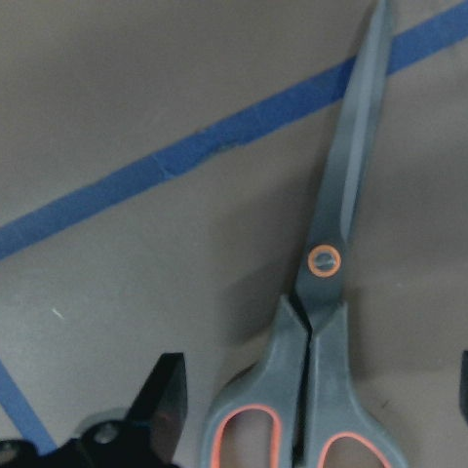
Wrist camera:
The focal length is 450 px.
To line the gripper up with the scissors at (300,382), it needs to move 0.7cm to the left.
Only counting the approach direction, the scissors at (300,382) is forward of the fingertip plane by 0.7cm.
